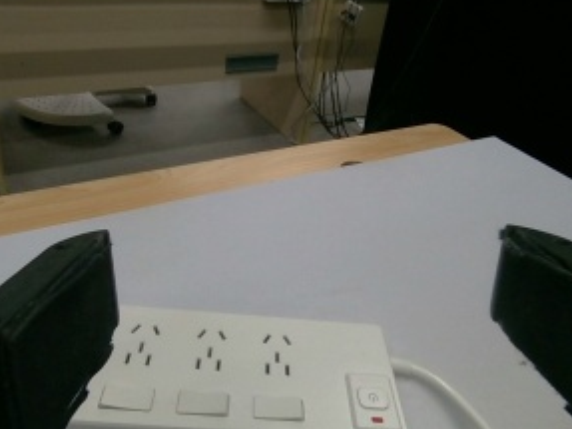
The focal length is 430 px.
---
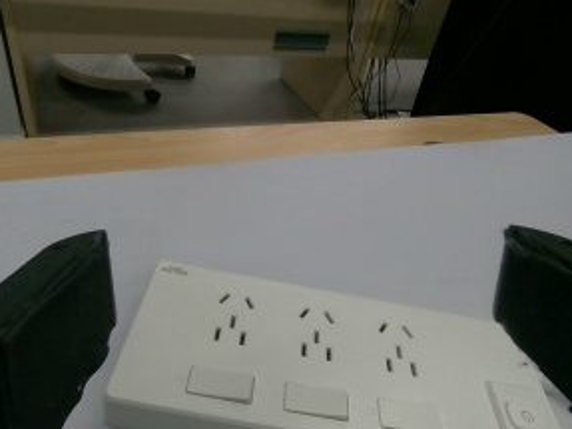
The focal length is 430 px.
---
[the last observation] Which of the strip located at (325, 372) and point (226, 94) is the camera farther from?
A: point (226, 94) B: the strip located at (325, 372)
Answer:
A
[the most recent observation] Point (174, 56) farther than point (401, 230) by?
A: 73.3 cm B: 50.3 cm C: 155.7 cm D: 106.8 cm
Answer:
C
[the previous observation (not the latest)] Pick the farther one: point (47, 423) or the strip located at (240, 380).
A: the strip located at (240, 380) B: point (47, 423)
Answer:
A
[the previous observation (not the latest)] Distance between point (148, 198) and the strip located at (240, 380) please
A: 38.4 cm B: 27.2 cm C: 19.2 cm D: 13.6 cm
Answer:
B
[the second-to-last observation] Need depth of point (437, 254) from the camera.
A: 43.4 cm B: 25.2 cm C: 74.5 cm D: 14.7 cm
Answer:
A
